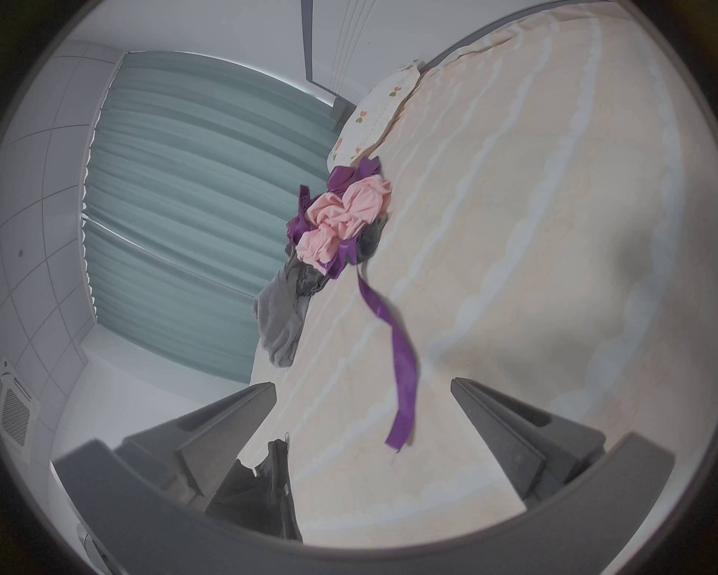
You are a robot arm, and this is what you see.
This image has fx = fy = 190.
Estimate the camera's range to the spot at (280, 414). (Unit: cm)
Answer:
It's 37.2 centimeters away.
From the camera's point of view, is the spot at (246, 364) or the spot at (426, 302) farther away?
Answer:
The spot at (246, 364) is the farther one.
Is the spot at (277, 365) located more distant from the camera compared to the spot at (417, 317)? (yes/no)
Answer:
yes
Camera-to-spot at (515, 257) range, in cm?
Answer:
Around 9.4 centimeters.
